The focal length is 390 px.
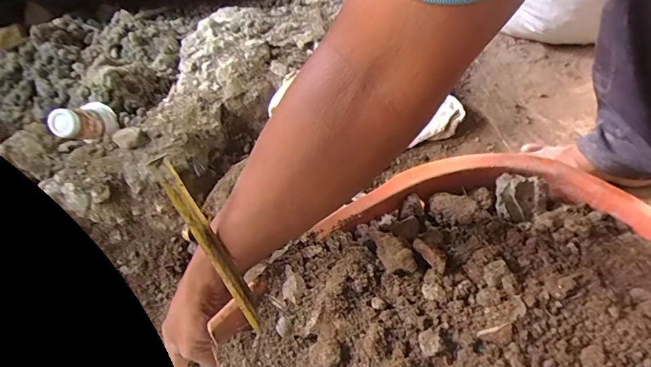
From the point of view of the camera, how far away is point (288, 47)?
2.182ft

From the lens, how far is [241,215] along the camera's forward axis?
320mm

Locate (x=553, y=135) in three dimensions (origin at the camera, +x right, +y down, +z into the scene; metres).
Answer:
(0.387, -0.081, 0.664)

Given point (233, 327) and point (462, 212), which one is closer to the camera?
point (233, 327)

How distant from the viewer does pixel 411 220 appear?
402mm

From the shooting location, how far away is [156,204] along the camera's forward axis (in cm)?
51.0

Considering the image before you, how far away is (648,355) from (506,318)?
0.088 m

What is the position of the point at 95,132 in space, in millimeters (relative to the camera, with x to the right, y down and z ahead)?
(-343, -76, 584)

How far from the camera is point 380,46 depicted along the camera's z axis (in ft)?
0.703

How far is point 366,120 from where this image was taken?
252 millimetres

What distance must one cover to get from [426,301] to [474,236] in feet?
0.323

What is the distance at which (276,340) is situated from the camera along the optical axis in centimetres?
34.2

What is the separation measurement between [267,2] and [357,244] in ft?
2.120

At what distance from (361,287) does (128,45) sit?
2.093 feet

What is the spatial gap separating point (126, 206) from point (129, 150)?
0.075 meters

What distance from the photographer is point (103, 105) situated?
2.038 ft

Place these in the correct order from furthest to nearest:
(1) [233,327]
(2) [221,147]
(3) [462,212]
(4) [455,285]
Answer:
(2) [221,147] → (3) [462,212] → (1) [233,327] → (4) [455,285]

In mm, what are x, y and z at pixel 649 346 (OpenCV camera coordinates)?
(215, 108, 260)

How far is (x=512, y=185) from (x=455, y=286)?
150 millimetres

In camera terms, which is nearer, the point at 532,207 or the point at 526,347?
the point at 526,347

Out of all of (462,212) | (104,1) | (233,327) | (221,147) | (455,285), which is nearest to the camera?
(455,285)

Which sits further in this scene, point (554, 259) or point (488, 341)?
point (554, 259)

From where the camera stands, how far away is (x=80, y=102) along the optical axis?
2.133ft
